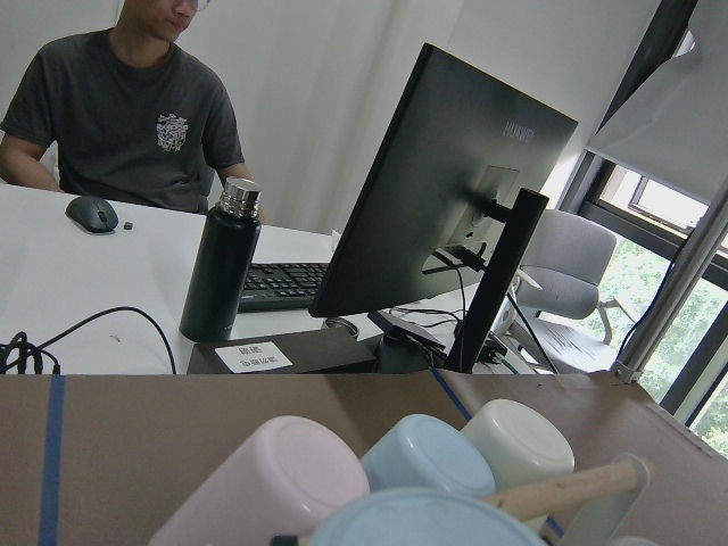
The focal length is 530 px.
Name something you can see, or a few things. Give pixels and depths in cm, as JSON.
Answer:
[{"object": "table", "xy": [80, 267], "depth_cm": 79.1}]

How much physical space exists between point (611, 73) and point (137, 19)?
1.89 meters

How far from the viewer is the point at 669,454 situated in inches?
26.41

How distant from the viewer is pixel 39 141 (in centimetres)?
124.5

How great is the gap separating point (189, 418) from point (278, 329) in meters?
0.38

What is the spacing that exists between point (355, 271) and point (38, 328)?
0.40 metres

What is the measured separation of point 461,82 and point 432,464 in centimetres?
42.8

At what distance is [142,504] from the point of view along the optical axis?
356 mm

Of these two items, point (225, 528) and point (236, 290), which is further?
point (236, 290)

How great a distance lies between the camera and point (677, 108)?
2125 millimetres

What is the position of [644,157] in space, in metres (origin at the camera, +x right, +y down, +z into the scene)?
(1.166, -0.476, 2.196)

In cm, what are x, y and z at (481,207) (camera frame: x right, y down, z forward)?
(16.5, -9.0, 74.6)

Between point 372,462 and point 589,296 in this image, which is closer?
point 372,462

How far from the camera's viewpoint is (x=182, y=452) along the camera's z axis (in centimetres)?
40.8

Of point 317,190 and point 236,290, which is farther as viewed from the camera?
point 317,190

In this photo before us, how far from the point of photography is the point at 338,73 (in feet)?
7.06

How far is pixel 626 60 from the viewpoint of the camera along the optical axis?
2.23 metres

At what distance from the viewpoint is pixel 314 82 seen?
237.5 centimetres
